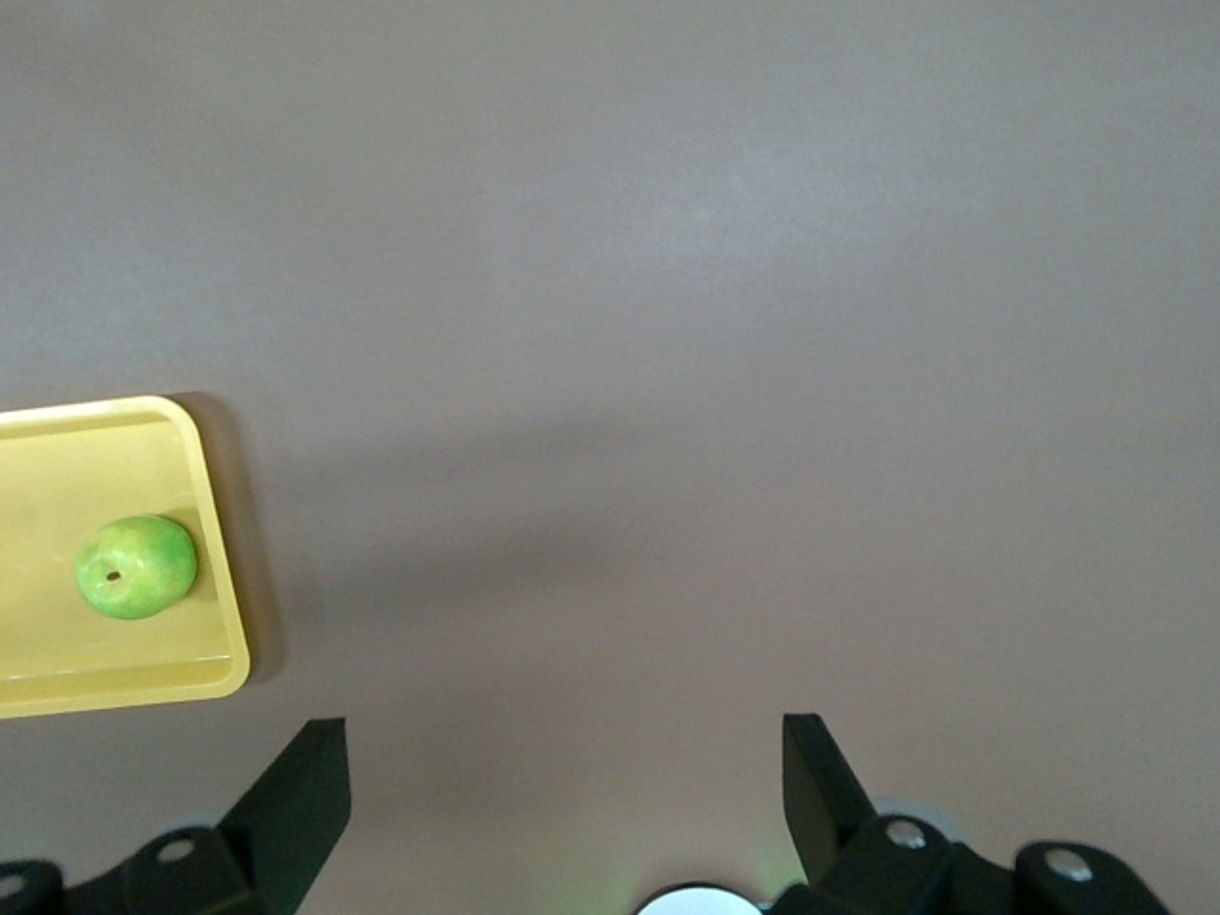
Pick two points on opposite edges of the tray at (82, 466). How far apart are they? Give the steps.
Real size ~ 26.2 cm
Edge pixels: (96, 402), (126, 704)
Size in pixels = sqrt((126 - 96)**2 + (704 - 402)**2) = 303 px
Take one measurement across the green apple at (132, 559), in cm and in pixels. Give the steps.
Real size ~ 7.6 cm
Edge pixels: (115, 523), (158, 610)
Size in pixels = sqrt((158 - 115)**2 + (610 - 523)**2) = 97 px
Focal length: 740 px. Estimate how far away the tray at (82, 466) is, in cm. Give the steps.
Distance from the camera = focal length * real size / size in pixels = 740 * 26.2 / 303 = 64.0 cm
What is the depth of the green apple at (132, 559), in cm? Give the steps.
Distance from the camera = focal length * real size / size in pixels = 740 * 7.6 / 97 = 58.0 cm
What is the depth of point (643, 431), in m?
0.601
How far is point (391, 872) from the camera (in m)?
0.696
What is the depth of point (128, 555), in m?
0.567
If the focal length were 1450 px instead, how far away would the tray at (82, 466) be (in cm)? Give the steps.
Distance from the camera = focal length * real size / size in pixels = 1450 * 26.2 / 303 = 125.4 cm
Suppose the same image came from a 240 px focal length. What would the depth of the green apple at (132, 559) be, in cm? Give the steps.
Distance from the camera = focal length * real size / size in pixels = 240 * 7.6 / 97 = 18.8 cm
